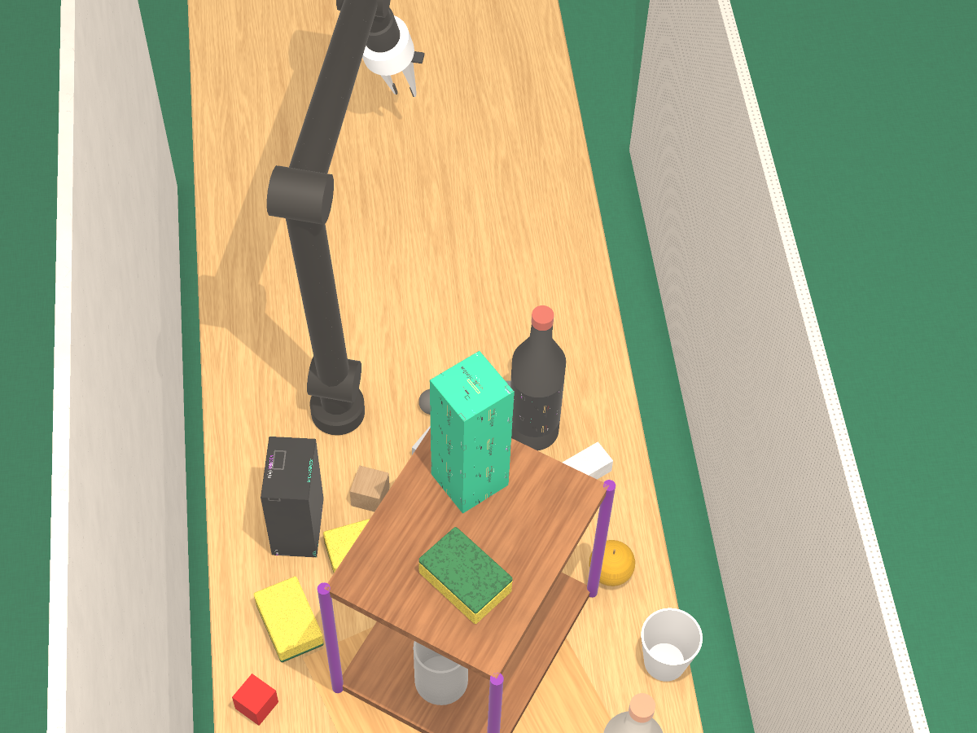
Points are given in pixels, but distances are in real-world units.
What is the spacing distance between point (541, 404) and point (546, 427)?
7.0 centimetres

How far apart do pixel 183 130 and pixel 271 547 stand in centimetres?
171.8

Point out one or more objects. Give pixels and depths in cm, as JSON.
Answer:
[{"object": "cube", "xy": [369, 488], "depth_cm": 243.0}, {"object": "box", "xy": [470, 431], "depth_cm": 194.9}]

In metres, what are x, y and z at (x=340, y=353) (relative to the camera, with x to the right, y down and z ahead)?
(-0.205, -0.019, 2.362)

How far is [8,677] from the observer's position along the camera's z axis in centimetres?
315.1

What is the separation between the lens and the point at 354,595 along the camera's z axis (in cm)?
204.4

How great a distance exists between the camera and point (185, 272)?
3.657 metres

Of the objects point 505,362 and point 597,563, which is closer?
point 597,563

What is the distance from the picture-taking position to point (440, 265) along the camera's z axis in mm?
2700

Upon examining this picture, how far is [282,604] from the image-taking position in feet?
7.671

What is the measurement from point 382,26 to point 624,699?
1.004 meters

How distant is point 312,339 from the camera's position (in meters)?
2.323

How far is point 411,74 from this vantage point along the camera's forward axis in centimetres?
257.4

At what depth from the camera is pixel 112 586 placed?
228.4 centimetres

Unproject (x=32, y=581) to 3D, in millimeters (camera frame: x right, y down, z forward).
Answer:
(-872, 412, 3256)

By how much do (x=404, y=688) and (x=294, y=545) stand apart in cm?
26.0

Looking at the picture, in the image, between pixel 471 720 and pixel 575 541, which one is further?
pixel 471 720

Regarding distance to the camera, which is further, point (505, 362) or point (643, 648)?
point (505, 362)
